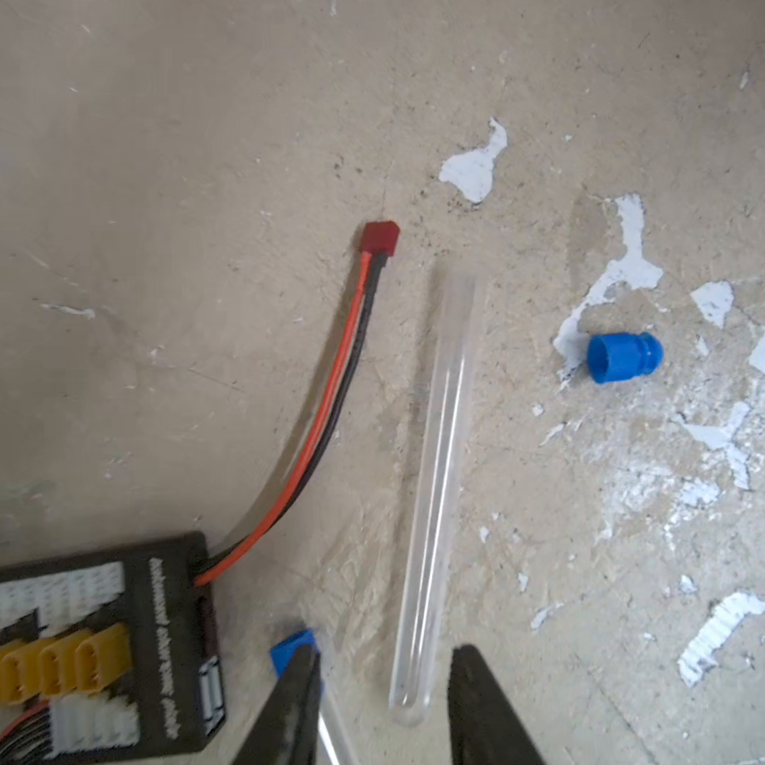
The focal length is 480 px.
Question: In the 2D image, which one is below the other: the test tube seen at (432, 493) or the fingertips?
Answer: the fingertips

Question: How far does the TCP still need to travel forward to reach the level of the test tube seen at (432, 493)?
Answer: approximately 81 mm

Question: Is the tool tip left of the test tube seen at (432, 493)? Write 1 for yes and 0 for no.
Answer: 1

